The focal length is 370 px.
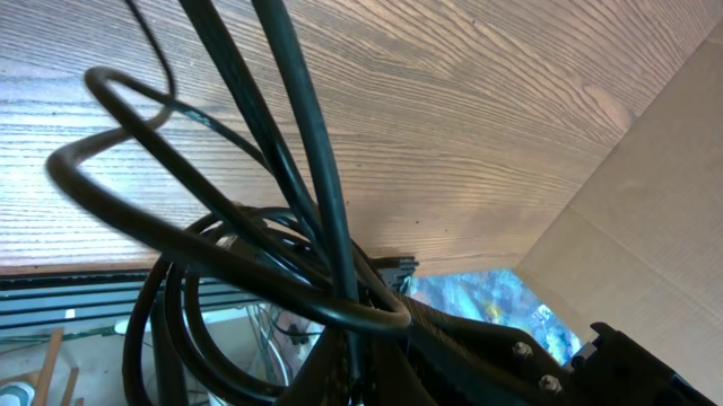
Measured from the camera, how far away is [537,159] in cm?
65.9

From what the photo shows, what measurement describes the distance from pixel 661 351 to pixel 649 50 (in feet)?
1.85

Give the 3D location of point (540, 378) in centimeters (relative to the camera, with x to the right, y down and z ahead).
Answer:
(6.5, 6.4, 13.2)

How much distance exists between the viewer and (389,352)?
2.82 inches

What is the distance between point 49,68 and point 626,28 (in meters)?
0.70

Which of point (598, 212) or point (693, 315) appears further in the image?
point (598, 212)

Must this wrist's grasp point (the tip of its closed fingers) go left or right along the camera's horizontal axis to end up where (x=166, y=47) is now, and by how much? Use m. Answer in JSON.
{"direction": "left", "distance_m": 0.152}

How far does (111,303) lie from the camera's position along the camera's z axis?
0.39m

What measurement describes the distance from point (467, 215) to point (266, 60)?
0.46 meters

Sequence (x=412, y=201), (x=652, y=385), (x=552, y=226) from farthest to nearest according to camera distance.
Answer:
(x=552, y=226), (x=412, y=201), (x=652, y=385)

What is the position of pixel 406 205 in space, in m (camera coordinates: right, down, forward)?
(0.066, 0.003, 0.558)

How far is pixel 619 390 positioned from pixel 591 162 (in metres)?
0.77

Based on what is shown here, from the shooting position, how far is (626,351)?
0.14 meters

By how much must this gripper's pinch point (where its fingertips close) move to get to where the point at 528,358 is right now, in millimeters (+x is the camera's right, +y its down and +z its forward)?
(64, 25, 43)

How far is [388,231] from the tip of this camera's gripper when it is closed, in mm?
487

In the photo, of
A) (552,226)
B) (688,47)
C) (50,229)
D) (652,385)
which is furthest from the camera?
(552,226)

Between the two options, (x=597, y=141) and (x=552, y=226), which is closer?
(x=597, y=141)

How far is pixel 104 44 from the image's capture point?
0.868 feet

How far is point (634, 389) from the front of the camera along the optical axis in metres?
0.13

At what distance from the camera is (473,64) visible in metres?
0.45

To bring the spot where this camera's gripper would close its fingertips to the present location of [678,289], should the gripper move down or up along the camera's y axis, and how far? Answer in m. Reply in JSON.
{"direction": "down", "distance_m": 0.129}

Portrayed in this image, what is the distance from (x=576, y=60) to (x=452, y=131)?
224 millimetres

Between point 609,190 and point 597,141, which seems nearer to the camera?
point 597,141

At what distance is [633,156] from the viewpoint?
756 millimetres

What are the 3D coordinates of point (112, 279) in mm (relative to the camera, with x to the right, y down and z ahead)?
(-261, 79, 380)

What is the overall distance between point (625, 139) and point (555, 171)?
0.20 m

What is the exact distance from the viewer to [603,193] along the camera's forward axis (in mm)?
797
